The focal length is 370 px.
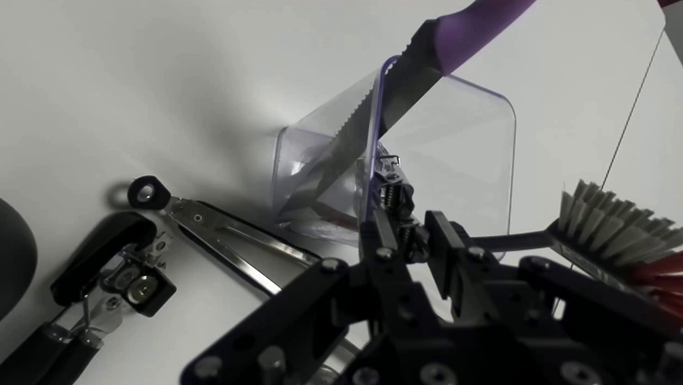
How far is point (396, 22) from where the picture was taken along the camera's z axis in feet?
1.32

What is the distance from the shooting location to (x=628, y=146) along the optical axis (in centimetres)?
63.0

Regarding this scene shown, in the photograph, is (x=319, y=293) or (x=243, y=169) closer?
(x=319, y=293)

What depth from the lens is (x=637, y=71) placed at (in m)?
0.65

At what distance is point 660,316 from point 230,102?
0.30 m

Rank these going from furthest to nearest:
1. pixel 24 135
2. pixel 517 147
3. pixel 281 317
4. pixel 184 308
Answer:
pixel 517 147 → pixel 184 308 → pixel 24 135 → pixel 281 317

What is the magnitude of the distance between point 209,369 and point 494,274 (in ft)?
0.28

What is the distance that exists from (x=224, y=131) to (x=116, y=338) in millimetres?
173

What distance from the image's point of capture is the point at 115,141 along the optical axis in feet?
0.89

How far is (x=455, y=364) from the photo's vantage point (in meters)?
0.07

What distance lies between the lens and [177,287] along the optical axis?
286 millimetres

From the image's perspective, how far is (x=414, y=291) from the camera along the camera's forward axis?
0.10 meters

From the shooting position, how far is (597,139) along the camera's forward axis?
0.58m

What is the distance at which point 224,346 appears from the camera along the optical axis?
8.7cm

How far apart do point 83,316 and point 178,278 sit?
0.07 m

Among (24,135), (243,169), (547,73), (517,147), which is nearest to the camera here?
(24,135)

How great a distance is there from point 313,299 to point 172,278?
22.1 cm

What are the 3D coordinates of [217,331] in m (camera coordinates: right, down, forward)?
(-0.100, 0.112, 0.299)

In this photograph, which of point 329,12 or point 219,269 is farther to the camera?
point 329,12

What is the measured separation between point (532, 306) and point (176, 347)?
27.3 cm

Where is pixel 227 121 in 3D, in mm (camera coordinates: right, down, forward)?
(-95, -59, 310)

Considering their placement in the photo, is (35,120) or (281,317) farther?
(35,120)

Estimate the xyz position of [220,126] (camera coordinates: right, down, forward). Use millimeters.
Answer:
(-100, -54, 307)
